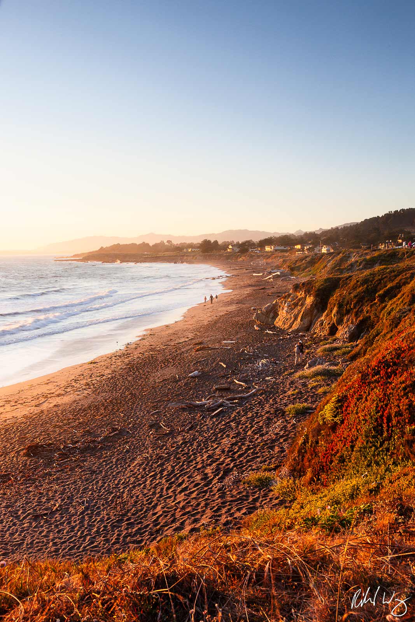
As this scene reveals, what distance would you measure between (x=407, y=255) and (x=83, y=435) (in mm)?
29376

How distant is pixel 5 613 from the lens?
3152mm

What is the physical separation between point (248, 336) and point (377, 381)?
1520 centimetres

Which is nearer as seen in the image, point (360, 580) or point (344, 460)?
point (360, 580)

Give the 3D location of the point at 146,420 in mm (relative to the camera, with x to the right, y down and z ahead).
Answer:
(-2312, 4134, 12398)

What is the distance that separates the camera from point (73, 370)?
19.9 metres

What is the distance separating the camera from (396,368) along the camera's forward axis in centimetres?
702

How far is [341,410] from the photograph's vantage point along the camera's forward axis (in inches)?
298

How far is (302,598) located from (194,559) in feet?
3.82

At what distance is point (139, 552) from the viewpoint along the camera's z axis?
17.4 feet

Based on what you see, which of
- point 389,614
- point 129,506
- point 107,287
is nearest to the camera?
point 389,614

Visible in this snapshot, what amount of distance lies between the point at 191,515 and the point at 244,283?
5613 cm

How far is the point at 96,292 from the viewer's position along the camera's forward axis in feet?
204

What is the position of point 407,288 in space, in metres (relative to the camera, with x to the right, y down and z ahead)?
(9.29, -1.06, 15.30)

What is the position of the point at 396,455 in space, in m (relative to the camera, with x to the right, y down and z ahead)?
(3.37, 2.57, 5.86)

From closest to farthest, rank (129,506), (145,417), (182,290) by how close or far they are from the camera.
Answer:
(129,506)
(145,417)
(182,290)

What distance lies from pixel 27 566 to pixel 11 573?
0.94 ft

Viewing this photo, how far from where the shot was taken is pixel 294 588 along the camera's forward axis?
2988 millimetres

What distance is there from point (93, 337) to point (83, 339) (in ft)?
2.67

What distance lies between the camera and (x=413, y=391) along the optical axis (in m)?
6.27

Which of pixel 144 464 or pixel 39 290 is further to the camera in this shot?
pixel 39 290

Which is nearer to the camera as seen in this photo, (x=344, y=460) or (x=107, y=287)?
(x=344, y=460)

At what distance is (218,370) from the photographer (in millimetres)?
16781
